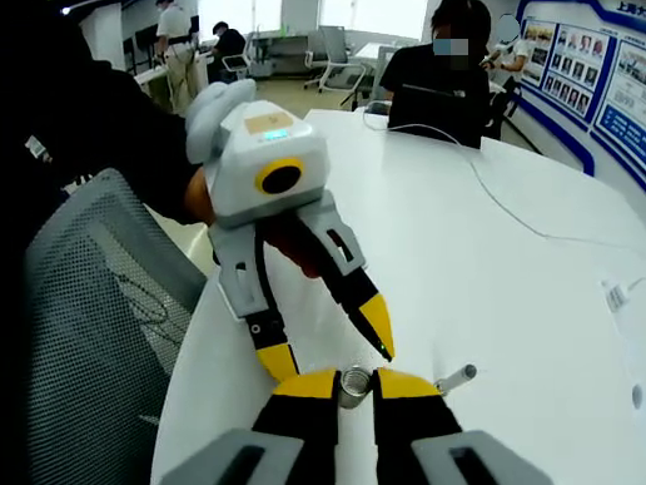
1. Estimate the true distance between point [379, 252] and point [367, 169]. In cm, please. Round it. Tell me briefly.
The 3D distance between point [379, 252] and point [367, 169] comes to 18 centimeters.
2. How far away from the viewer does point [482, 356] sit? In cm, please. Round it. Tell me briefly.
From the lens, point [482, 356] is about 21 centimeters away.
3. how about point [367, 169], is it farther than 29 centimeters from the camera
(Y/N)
Y
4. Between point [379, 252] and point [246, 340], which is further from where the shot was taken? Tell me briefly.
Between point [246, 340] and point [379, 252], the more distant from the lens is point [379, 252].
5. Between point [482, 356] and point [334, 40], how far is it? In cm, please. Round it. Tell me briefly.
Straight-line distance, point [334, 40] to point [482, 356]: 244 centimeters.
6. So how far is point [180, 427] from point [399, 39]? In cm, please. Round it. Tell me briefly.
The vector from point [180, 427] to point [399, 39] has a length of 470 centimeters.
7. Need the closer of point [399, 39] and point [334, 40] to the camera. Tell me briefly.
Depth-wise, of point [399, 39] and point [334, 40], the nearer is point [334, 40].
